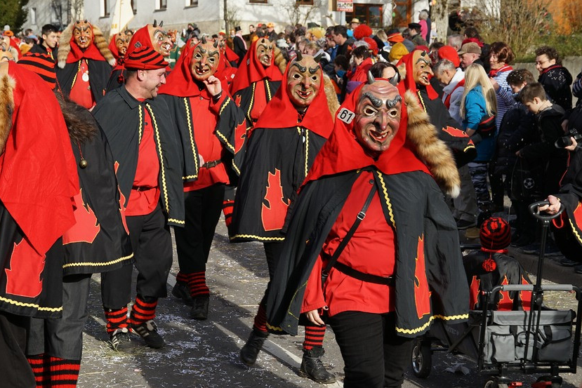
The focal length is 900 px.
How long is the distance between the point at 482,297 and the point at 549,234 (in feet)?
14.6

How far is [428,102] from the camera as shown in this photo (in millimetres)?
8347

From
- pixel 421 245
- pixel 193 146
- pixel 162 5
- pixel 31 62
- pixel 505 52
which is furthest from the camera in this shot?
pixel 162 5

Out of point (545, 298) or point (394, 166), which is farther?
point (545, 298)

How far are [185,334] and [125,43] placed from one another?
649cm

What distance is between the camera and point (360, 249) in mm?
4235

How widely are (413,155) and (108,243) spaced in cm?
178

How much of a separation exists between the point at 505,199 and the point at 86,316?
28.0 ft

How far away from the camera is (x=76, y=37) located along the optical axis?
1103 cm

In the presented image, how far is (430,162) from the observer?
435cm

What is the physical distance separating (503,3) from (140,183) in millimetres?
12503

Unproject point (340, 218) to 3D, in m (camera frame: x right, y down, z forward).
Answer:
(0.23, 0.12, 4.29)

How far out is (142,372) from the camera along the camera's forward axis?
6167mm

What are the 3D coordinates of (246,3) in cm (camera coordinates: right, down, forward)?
(-202, -859, 4023)

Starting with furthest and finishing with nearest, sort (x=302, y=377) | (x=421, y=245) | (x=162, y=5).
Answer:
1. (x=162, y=5)
2. (x=302, y=377)
3. (x=421, y=245)

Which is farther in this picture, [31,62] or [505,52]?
[505,52]

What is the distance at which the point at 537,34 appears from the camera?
58.8ft

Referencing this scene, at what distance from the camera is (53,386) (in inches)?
196

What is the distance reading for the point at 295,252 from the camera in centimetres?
436

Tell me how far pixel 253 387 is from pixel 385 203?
7.19 feet

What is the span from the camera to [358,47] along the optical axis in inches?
502

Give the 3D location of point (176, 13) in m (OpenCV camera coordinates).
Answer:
(-5.40, -8.51, 42.20)

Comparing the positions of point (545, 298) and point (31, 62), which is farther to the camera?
point (545, 298)
